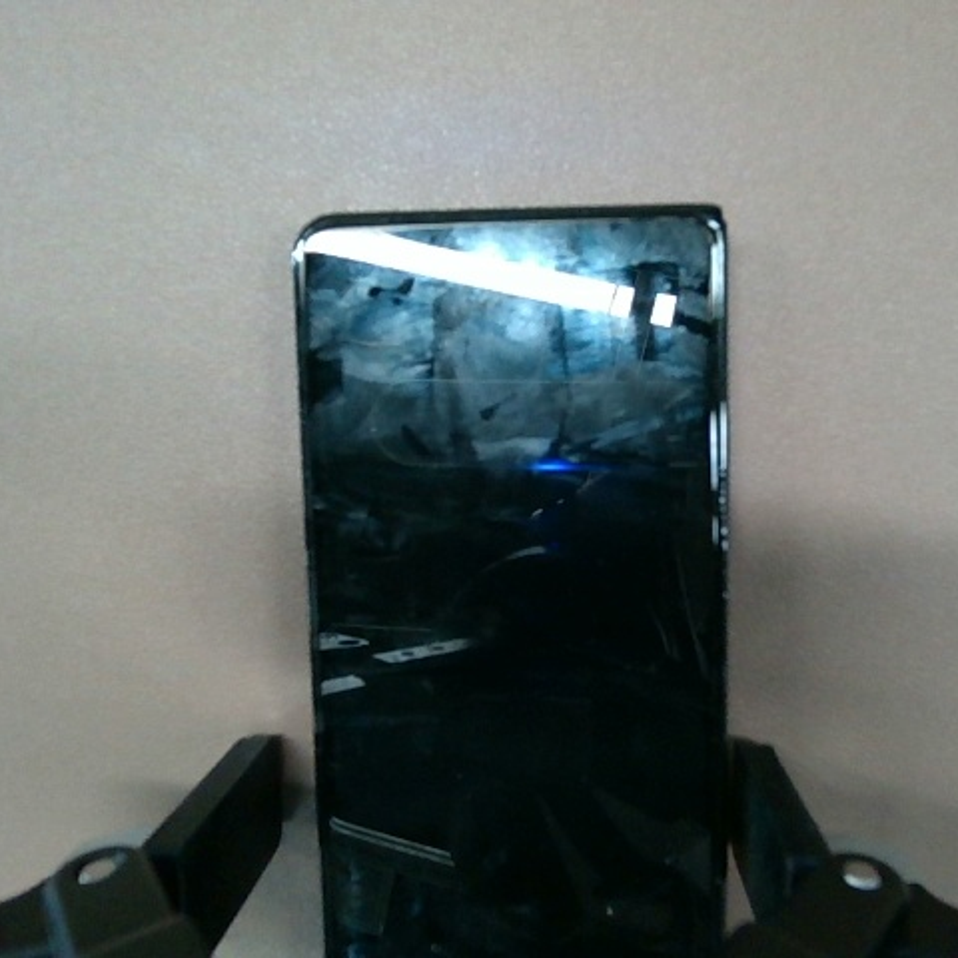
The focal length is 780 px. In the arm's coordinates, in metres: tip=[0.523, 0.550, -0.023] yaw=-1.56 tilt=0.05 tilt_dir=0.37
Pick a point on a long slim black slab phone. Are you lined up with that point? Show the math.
Long slim black slab phone: at (519, 557)
Going straight down, the gripper lands at: (513, 763)
Gap right in the picture: about 0.006 m
Gap up in the picture: about 0.050 m
Picture right, in the arm's axes = (cos(yaw), sin(yaw)) = (cos(-1.56), sin(-1.56)) = (0.011, -1.000)
Picture up, in the arm's axes = (-sin(yaw), cos(yaw)) = (1.000, 0.011)
Move = gap right * picture right + gap up * picture up = 0.006 * (0.011, -1.000) + 0.050 * (1.000, 0.011) = (0.050, -0.005) m
New position = tip + move = (0.523, 0.550) + (0.050, -0.005) = (0.573, 0.545) m
Length of the move = sqrt(0.050^2 + (-0.005)^2) = 0.050 m
Lined up (within 0.02 m)? 0.050 >= 0.02, so no
